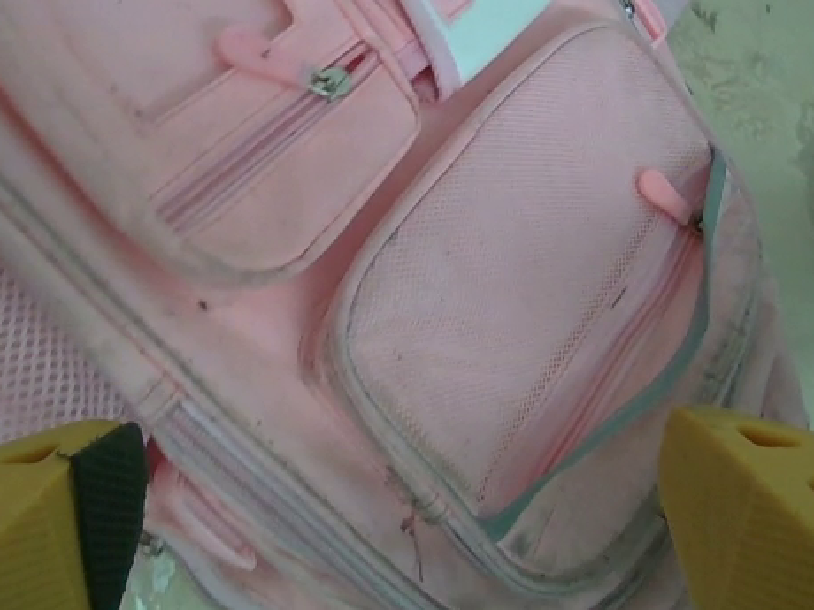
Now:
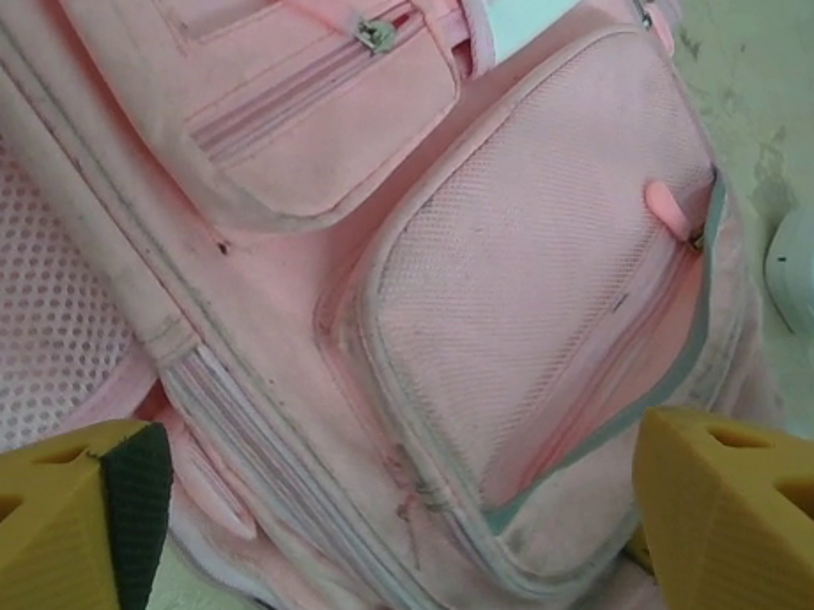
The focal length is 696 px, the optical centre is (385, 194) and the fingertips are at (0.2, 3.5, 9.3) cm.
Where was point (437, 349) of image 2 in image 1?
[420, 371]
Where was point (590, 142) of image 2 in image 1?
[573, 147]
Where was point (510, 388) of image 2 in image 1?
[504, 397]
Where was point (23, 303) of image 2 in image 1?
[25, 381]
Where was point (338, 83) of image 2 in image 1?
[297, 136]
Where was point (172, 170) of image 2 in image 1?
[143, 246]
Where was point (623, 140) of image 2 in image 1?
[607, 135]
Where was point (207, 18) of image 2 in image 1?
[162, 99]
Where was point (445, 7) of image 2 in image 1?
[401, 40]
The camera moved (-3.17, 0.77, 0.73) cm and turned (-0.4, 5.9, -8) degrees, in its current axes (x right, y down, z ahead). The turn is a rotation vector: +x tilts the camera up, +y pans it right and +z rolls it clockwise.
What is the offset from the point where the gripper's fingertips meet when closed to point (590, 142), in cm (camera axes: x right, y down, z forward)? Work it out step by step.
In image 1: (573, 147)
Lens distortion: small
Without the rotation = (573, 147) rotated by (0.4, -5.9, 8) degrees = (503, 164)
Disparity in x = 503 - 590 = -87 px
Pixels from centre = 503 - 385 = 118 px
Depth = (focal length * move right - pixels from centre * move ahead) / disparity = (696 * (-3.17) - 118 * 0.73) / (-87) = (-2206.32 - 86.14) / (-87) = -2292.46 / (-87) = 26.4 cm
Right of the camera = (x - centre x) * depth / focal length = (590 - 385) * 26.4 / 696 = 7.8 cm
Down from the camera = (y - centre y) * depth / focal length = (142 - 194) * 26.4 / 696 = -2.0 cm
Offset = (right, down, depth) - fingertips = (7.8, -2.0, 26.4) - (0.2, 3.5, 9.3) = (7.6, -5.5, 17.1) cm
Between the fingers? no
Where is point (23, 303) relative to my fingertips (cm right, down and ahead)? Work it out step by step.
In image 1: (25, 381)
Lens distortion: small
Without the rotation = (25, 381) rotated by (0.4, -5.9, 8) degrees = (-95, 327)
Disparity in x = -95 - 23 = -118 px
Pixels from centre = -95 - 385 = -480 px
Depth = (focal length * move right - pixels from centre * move ahead) / disparity = (696 * (-3.17) - (-480) * 0.73) / (-118) = (-2206.32 - (-350.4)) / (-118) = -1855.92 / (-118) = 15.7 cm
Right of the camera = (x - centre x) * depth / focal length = (23 - 385) * 15.7 / 696 = -8.2 cm
Down from the camera = (y - centre y) * depth / focal length = (303 - 194) * 15.7 / 696 = 2.5 cm
Offset = (right, down, depth) - fingertips = (-8.2, 2.5, 15.7) - (0.2, 3.5, 9.3) = (-8.4, -1.0, 6.4) cm
Between the fingers? no
